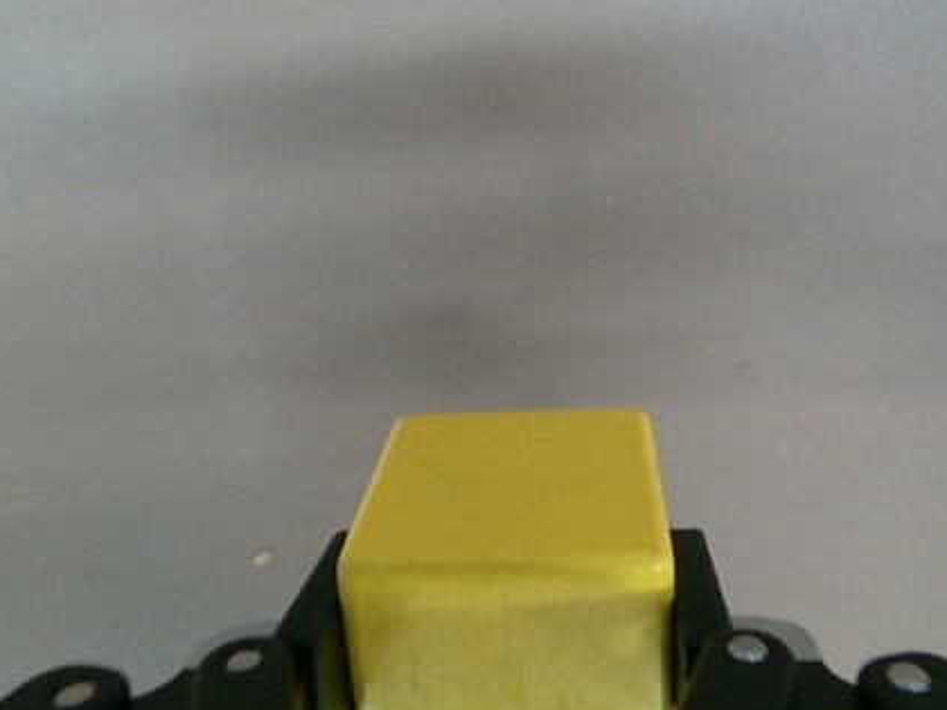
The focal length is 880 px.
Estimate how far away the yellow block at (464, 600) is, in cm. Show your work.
True size ≈ 4.7 cm
Opposite edges: (343, 600), (670, 600)
Apparent size = 670 - 343 = 327 px
Depth = focal length * true size / apparent size = 880 * 4.7 / 327 = 12.6 cm
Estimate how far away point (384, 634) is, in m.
0.13
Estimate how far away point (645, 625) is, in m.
0.12
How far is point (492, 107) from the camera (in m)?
0.29
